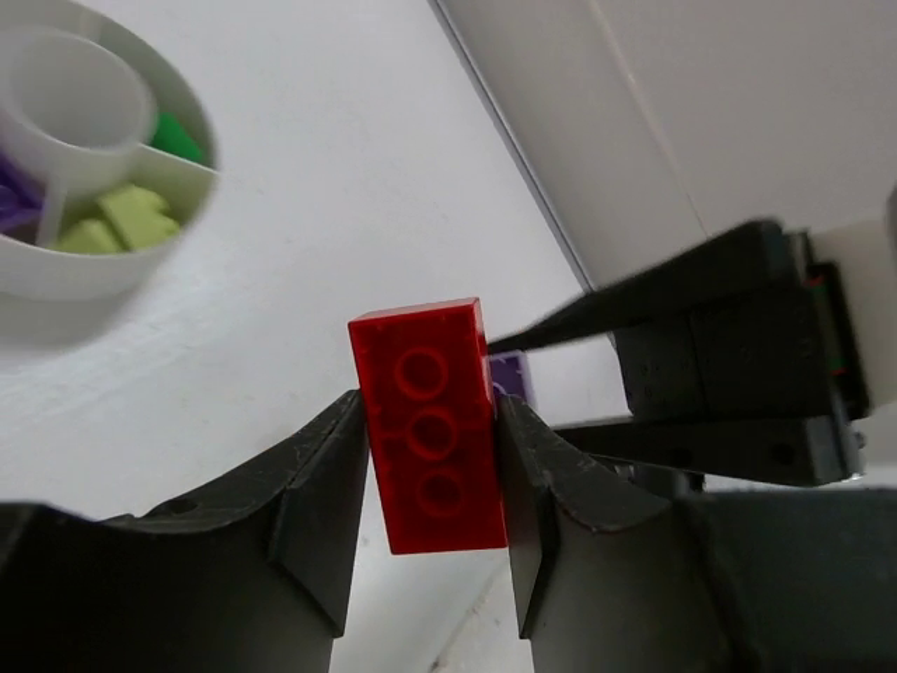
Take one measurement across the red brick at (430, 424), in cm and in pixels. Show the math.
True span ≈ 6.5 cm
Edge pixels: (412, 307), (450, 551)
Apparent span = √((450 - 412)² + (551 - 307)²) = 247 px
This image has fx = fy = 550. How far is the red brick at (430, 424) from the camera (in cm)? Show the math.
Distance from the camera = focal length × true span / apparent span = 550 × 6.5 / 247 = 14.5 cm
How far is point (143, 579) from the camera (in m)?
0.046
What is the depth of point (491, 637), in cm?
47.5
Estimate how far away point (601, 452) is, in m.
0.200
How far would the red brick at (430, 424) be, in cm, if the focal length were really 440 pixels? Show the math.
Distance from the camera = focal length × true span / apparent span = 440 × 6.5 / 247 = 11.6 cm
